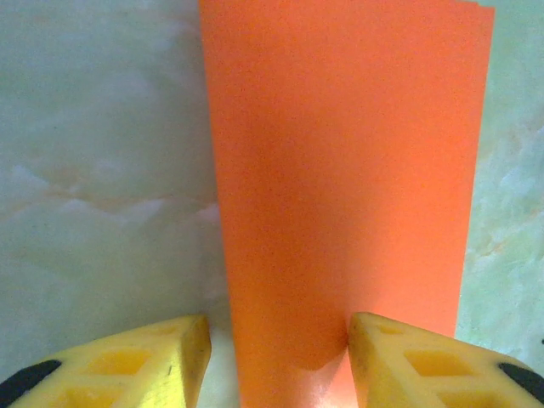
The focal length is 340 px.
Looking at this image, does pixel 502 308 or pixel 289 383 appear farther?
pixel 502 308

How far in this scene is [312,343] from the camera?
4.02 inches

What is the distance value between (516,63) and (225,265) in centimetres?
11.7

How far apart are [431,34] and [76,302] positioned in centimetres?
11.9

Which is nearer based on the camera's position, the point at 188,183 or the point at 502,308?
the point at 188,183

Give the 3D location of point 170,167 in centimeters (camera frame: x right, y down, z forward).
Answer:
(-2.4, -0.9, 7.9)

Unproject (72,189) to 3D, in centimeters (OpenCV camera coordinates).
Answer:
(-4.4, -0.3, 7.3)

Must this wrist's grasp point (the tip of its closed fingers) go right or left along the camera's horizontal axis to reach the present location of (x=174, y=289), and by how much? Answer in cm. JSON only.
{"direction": "left", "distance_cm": 2.7}

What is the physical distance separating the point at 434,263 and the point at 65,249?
11.4cm

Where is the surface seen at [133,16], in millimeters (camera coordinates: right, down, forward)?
(-29, -39, 69)

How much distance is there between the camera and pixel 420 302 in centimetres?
12.0

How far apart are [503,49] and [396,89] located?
0.152ft

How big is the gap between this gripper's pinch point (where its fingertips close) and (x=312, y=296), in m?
0.012

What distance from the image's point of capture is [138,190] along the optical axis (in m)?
0.078

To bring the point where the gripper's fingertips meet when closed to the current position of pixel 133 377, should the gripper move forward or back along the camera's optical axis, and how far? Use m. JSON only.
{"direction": "back", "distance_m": 0.035}

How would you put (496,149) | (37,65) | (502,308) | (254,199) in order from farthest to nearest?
(502,308)
(496,149)
(254,199)
(37,65)

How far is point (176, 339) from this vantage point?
0.242 feet

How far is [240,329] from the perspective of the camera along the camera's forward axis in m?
0.096

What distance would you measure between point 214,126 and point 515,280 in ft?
0.473

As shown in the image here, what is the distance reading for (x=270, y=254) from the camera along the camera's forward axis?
91mm

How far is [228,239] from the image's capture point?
0.088 metres

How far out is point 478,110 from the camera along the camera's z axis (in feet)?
0.363

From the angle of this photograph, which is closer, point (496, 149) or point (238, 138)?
point (238, 138)

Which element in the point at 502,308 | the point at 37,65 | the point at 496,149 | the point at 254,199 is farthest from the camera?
the point at 502,308

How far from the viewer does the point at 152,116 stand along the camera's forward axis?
2.96 inches

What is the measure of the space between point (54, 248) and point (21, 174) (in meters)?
0.017

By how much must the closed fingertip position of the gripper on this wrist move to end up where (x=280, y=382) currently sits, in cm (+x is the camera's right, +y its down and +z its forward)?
(0.1, 2.6, 0.9)
